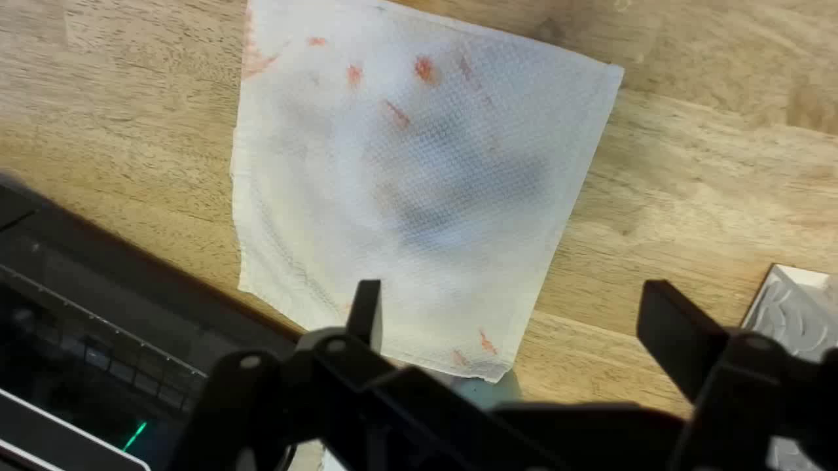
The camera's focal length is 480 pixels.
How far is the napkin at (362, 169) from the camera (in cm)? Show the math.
True span ≈ 27.9 cm
Endpoints: (235, 132), (563, 228)
Span in the image = √((563 − 235)² + (228 − 132)²) = 342 px
Distance from the camera = focal length × true span ÷ span in the image = 480 × 27.9 ÷ 342 = 39.2 cm
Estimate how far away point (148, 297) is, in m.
0.43
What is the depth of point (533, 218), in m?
0.38
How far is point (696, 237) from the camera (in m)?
0.36
